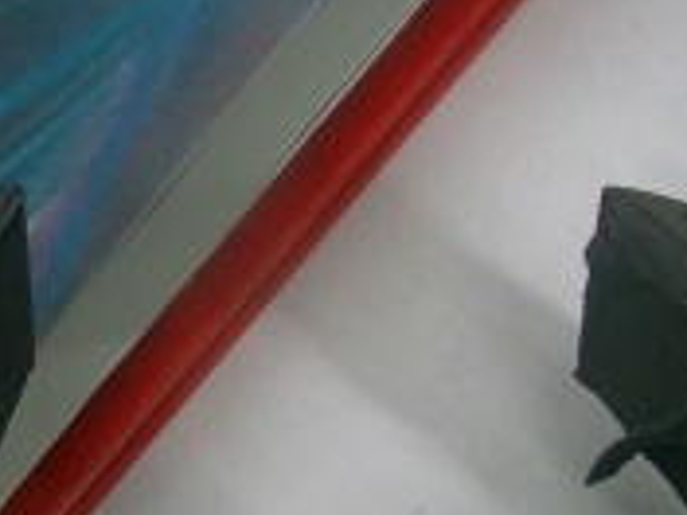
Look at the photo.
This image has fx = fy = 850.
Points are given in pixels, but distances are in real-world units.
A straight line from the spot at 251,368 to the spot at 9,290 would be 66 mm long.
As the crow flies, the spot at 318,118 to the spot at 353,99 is 28 mm.
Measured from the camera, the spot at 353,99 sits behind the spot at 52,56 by 26 mm.
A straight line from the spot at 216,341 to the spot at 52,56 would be 54 mm long.
